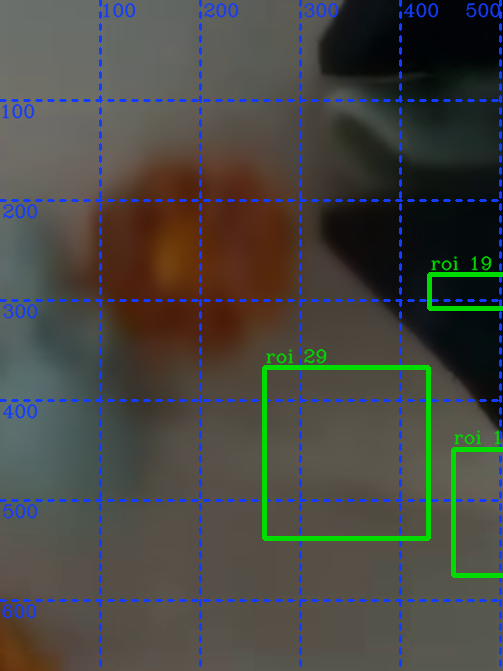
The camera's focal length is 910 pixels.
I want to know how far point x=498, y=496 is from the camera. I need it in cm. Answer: Depth: 11.5 cm.
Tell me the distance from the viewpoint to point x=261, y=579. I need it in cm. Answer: Depth: 11.1 cm.
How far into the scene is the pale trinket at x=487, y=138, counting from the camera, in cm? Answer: 10.0 cm or so.
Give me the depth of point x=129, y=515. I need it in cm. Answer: About 10.8 cm from the camera.
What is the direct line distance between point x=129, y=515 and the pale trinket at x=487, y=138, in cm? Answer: It's about 5.9 cm.
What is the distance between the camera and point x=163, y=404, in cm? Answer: The camera is 10.8 cm from point x=163, y=404.
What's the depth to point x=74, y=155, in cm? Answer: The depth is 10.6 cm.
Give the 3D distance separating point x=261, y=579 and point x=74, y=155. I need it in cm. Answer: About 5.5 cm apart.
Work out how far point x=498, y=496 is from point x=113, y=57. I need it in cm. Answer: About 7.1 cm apart.
